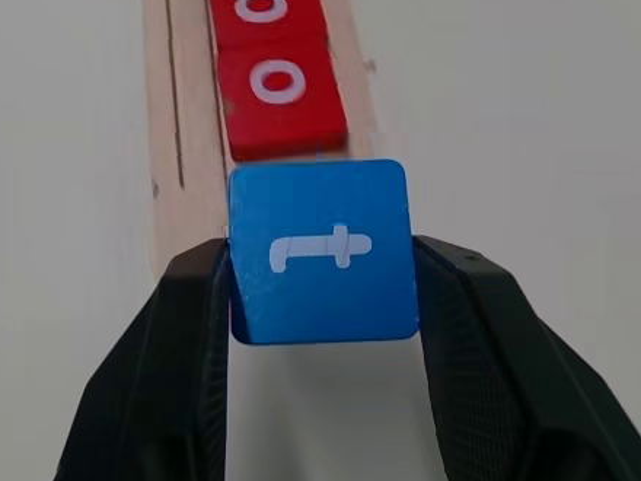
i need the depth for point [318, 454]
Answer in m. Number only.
0.130

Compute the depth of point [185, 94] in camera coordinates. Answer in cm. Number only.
14.5

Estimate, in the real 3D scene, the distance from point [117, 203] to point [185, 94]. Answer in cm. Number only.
3.3

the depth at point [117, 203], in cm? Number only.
14.2

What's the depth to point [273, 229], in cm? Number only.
9.3

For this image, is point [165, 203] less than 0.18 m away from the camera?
yes

